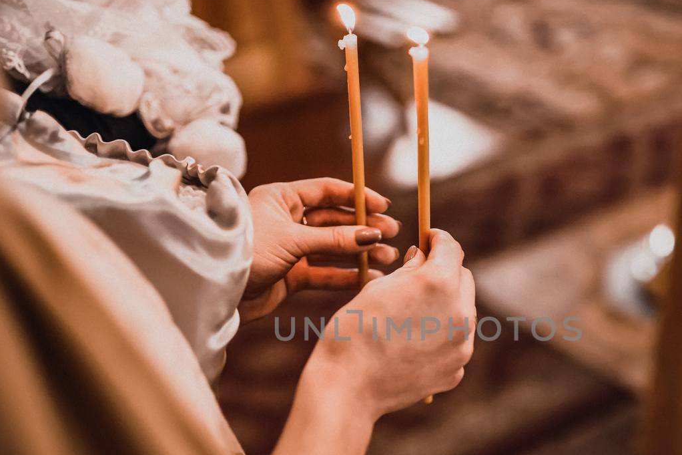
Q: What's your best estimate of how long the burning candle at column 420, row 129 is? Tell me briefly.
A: The longest measurement of the burning candle at column 420, row 129 is around 195 millimeters.
